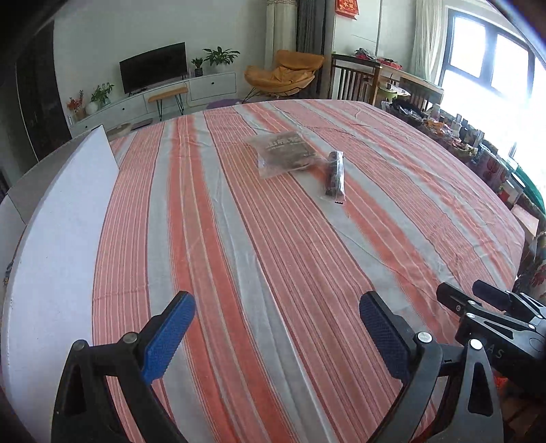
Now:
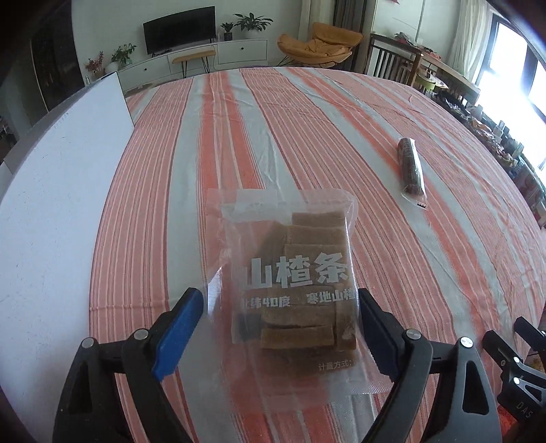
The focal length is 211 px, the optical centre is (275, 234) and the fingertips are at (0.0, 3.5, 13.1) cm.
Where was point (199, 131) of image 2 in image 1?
[168, 171]
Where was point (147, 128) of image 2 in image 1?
[130, 170]
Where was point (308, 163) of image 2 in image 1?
[246, 186]
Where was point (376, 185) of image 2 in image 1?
[299, 194]
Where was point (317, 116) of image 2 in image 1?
[259, 147]
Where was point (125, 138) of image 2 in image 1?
[113, 179]
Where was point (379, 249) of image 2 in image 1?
[295, 238]
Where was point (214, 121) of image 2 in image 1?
[180, 162]
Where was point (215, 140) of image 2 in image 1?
[180, 178]
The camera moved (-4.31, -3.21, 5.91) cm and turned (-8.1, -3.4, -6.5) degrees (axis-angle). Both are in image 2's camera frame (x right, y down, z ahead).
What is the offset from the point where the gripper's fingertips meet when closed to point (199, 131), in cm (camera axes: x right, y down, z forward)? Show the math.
Match in image 1: (168, 171)
Lens distortion: too large to triangulate
Depth by eye ≈ 21.2 cm
Right of the camera ≈ -8.9 cm
Down from the camera ≈ -12.0 cm
Offset = (right, down, depth) − fingertips = (-8.9, -12.0, 21.2) − (0.0, 3.5, 13.1) = (-8.9, -15.5, 8.1) cm
Between the fingers? no
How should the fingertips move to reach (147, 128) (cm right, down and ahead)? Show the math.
Match in image 1: (130, 170)
Lens distortion: too large to triangulate
Depth by eye ≈ 22.4 cm
Right of the camera ≈ -17.7 cm
Down from the camera ≈ -14.7 cm
Offset = (right, down, depth) − fingertips = (-17.7, -14.7, 22.4) − (0.0, 3.5, 13.1) = (-17.7, -18.2, 9.3) cm
Between the fingers? no
